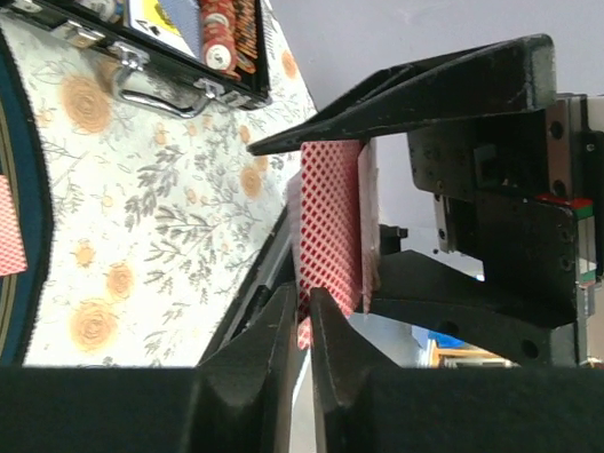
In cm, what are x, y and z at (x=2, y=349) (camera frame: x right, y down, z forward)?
(-18.4, 7.6, 30.3)

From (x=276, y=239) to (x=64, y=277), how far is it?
289 millimetres

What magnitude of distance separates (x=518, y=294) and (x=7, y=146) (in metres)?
0.317

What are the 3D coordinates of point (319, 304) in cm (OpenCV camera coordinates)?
(0.4, 2.0, 12.3)

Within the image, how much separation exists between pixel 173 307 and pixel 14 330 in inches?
5.77

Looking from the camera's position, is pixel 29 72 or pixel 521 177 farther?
pixel 29 72

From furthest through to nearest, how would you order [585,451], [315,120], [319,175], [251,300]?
1. [251,300]
2. [315,120]
3. [319,175]
4. [585,451]

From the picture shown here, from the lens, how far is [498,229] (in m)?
0.193

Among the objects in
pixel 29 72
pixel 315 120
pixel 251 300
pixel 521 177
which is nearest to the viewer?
pixel 521 177

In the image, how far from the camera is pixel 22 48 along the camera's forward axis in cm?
34.6

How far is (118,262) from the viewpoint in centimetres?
39.6

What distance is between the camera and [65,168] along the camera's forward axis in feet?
1.197

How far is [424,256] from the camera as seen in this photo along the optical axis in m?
0.240

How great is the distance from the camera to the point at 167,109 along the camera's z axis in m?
0.457

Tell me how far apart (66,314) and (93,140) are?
5.36 inches

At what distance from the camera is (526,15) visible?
2.127ft

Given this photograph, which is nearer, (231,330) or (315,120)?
(315,120)

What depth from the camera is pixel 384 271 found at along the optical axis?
0.751 feet

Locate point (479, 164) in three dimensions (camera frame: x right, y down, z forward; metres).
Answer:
(0.073, -0.026, 0.201)

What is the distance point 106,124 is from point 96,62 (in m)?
0.051

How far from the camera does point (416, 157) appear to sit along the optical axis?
0.237 meters

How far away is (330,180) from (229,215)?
0.378 metres

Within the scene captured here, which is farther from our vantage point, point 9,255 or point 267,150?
point 9,255
